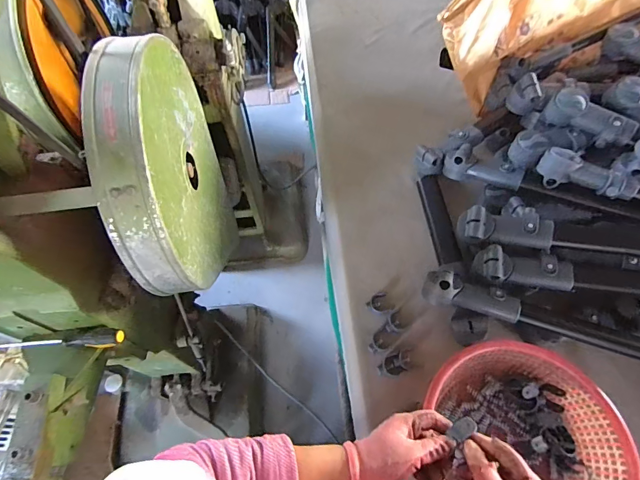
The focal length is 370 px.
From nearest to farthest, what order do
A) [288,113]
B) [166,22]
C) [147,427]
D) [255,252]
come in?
[166,22], [147,427], [255,252], [288,113]

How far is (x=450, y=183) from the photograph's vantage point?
2.851 ft

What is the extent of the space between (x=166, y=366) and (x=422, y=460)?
94.6 cm

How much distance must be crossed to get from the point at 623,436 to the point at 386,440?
1.348 ft

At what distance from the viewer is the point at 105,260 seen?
0.625 metres

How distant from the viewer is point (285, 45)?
214.0cm

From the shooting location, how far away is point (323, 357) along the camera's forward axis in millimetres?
1461

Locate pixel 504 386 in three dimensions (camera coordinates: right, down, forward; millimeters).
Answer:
(330, 263, 668)

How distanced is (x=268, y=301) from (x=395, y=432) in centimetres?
117.7

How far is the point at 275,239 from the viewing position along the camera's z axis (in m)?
1.562

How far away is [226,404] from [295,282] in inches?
22.86

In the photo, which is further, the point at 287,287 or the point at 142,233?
the point at 287,287

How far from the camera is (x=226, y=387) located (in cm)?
123.8

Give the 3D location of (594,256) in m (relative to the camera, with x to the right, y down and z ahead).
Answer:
(0.517, 0.033, 0.716)

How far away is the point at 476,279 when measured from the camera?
738 millimetres

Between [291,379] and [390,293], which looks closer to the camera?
[390,293]

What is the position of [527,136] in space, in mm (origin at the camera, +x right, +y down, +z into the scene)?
(429, -214, 788)

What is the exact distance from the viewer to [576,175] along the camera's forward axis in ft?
2.397

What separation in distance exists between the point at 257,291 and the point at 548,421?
1.148 metres

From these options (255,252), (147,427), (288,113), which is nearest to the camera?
(147,427)

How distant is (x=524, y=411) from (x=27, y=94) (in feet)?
3.398

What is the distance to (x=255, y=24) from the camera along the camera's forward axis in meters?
2.101
